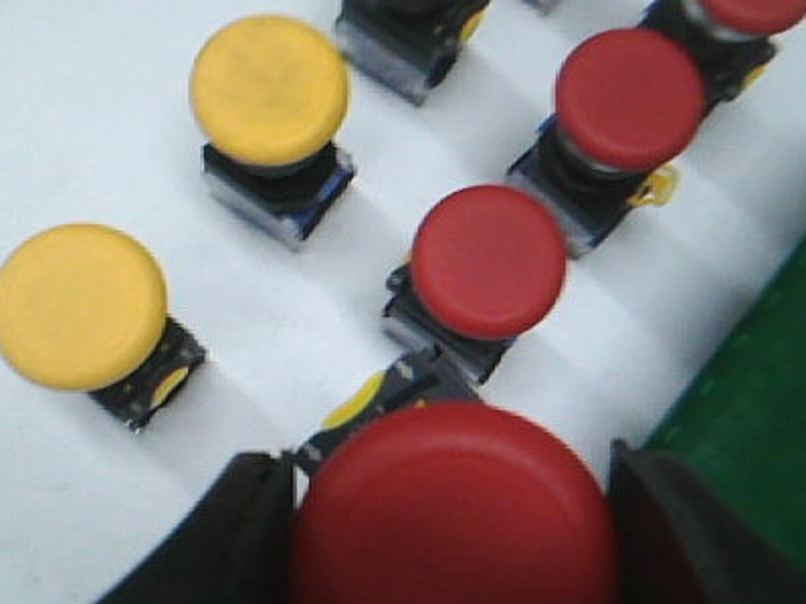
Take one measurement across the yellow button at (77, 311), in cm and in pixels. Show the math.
Physical size ≈ 3.7 cm
Opposite edges: (77, 225), (77, 388)
Size in the image = 388 - 225 = 163 px
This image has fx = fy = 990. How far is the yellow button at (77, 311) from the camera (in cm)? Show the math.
Distance from the camera = focal length * physical size / size in the image = 990 * 3.7 / 163 = 22.5 cm
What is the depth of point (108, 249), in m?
0.23
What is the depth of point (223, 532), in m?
0.10
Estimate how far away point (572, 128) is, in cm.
24.7
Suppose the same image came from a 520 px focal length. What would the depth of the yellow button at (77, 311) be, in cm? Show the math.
Distance from the camera = focal length * physical size / size in the image = 520 * 3.7 / 163 = 11.8 cm
